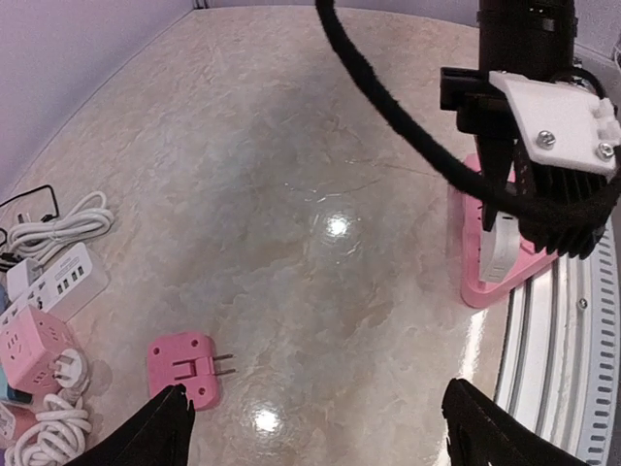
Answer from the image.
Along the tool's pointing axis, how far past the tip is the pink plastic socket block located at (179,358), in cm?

12 centimeters

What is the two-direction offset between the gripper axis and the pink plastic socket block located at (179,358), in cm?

left 11 centimeters, down 11 centimeters

